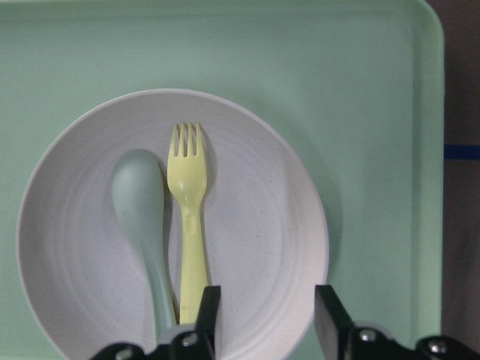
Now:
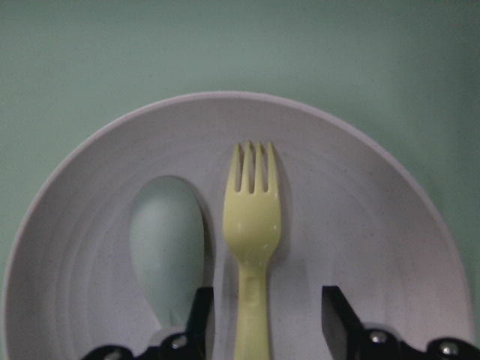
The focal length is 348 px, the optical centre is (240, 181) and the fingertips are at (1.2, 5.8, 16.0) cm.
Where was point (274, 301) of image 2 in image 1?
[207, 231]
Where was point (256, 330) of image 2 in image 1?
[195, 250]
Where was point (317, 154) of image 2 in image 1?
[228, 129]
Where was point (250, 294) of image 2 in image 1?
[190, 226]
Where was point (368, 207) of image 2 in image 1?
[265, 163]
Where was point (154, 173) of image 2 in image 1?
[119, 147]
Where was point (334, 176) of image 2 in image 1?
[242, 143]
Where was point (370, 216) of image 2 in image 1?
[267, 169]
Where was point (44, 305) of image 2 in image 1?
[46, 244]
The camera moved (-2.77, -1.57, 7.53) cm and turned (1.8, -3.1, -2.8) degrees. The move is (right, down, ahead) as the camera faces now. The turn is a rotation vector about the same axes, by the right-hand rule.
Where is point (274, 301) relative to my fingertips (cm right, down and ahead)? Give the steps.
In image 1: (207, 231)
Lens distortion: small
Without the rotation = (207, 231) rotated by (-1.8, 3.1, 2.8) degrees = (223, 241)
Shift in y = 241 − 301 = -60 px
Pixels from centre = 241 − 181 = 60 px
Depth = (focal length × move down − pixels from centre × move ahead) / shift = (348 × (-1.57) − 60 × 7.53) / (-60) = (-546.36 − 451.8) / (-60) = -998.16 / (-60) = 16.6 cm
Right of the camera = (x − centre x) × depth / focal length = (274 − 240) × 16.6 / 348 = 1.6 cm
Down from the camera = (y − centre y) × depth / focal length = (301 − 181) × 16.6 / 348 = 5.7 cm
Offset = (right, down, depth) − fingertips = (1.6, 5.7, 16.6) − (1.2, 5.8, 16.0) = (0.4, -0.1, 0.6) cm
Between the fingers? maybe
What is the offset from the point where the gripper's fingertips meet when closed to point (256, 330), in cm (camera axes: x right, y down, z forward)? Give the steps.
In image 1: (195, 250)
Lens distortion: small
Without the rotation = (195, 250) rotated by (-1.8, 3.1, 2.8) degrees = (210, 259)
Shift in y = 259 − 330 = -71 px
Pixels from centre = 259 − 181 = 78 px
Depth = (focal length × move down − pixels from centre × move ahead) / shift = (348 × (-1.57) − 78 × 7.53) / (-71) = (-546.36 − 587.34) / (-71) = -1133.7 / (-71) = 16.0 cm
Right of the camera = (x − centre x) × depth / focal length = (256 − 240) × 16.0 / 348 = 0.7 cm
Down from the camera = (y − centre y) × depth / focal length = (330 − 181) × 16.0 / 348 = 6.9 cm
Offset = (right, down, depth) − fingertips = (0.7, 6.9, 16.0) − (1.2, 5.8, 16.0) = (-0.5, 1.1, 0.0) cm
Between the fingers? maybe
